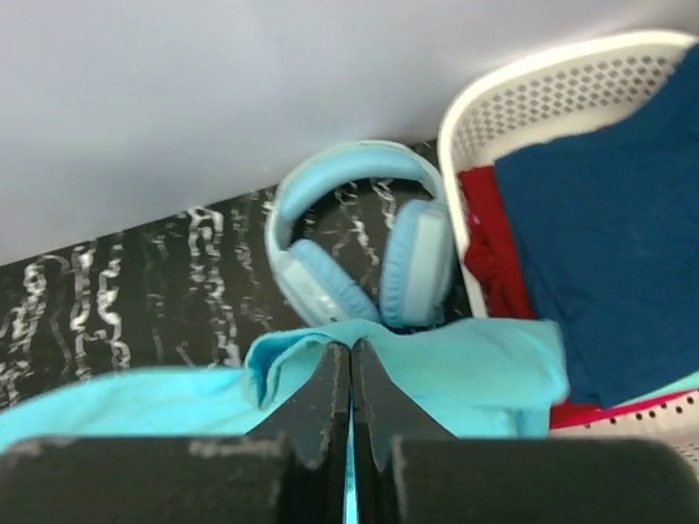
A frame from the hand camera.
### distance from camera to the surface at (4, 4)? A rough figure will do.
30 centimeters.

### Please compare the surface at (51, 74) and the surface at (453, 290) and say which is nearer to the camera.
The surface at (51, 74).

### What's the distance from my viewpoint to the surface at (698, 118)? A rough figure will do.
38 centimeters.

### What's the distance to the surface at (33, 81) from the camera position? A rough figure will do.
36 centimeters.

